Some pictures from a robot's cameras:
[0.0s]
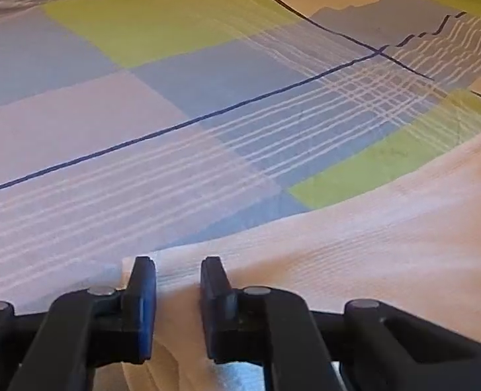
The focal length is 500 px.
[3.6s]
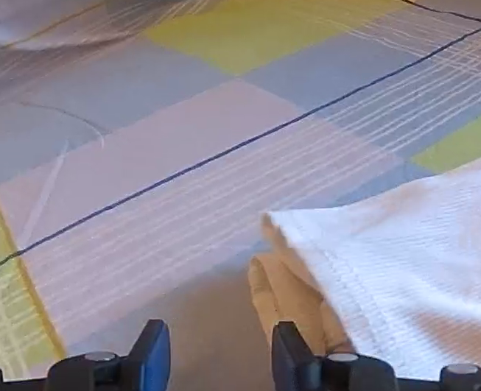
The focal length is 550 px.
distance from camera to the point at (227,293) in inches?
Approximately 8.1 in.
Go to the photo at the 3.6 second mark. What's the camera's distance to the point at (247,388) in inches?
Approximately 6.7 in.
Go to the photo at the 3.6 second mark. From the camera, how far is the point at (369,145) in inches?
Approximately 10.6 in.
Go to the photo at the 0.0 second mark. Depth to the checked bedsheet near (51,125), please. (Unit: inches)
Approximately 10.2 in.
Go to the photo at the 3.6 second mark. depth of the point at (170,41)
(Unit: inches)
Approximately 16.9 in.
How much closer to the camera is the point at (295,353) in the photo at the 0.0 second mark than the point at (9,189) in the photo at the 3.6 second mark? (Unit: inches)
8.5 in.
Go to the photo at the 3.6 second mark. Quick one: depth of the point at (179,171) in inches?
Approximately 11.0 in.
